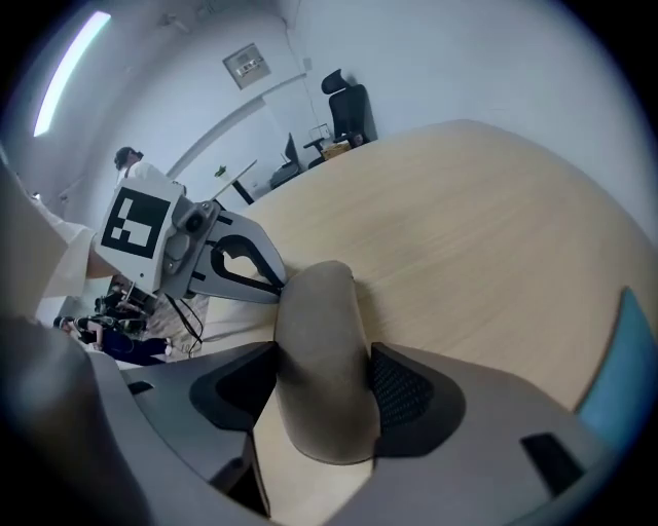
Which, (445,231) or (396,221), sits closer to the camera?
(445,231)

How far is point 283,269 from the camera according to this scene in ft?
0.539

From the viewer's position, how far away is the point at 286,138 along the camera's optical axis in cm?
192.8

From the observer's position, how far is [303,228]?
26.6 cm

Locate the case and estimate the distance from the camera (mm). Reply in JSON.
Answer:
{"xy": [320, 348], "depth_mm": 83}

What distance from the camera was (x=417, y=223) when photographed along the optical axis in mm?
181

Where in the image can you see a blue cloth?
(621,354)

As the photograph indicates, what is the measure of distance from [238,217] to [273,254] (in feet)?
0.181

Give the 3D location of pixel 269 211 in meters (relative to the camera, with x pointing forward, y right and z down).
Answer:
(0.371, -0.146, -0.148)

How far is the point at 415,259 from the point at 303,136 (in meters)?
2.785

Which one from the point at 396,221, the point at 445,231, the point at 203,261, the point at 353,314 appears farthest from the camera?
the point at 396,221

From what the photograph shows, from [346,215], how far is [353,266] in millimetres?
103

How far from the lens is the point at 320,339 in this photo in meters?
0.086

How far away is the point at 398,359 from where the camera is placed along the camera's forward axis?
2.43 inches

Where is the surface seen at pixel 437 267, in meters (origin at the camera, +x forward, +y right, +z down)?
(0.142, 0.115, -0.001)

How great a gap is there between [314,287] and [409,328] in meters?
0.093

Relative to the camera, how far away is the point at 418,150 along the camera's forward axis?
294 millimetres

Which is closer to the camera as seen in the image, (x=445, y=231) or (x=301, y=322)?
(x=301, y=322)

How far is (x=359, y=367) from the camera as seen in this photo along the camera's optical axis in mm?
80
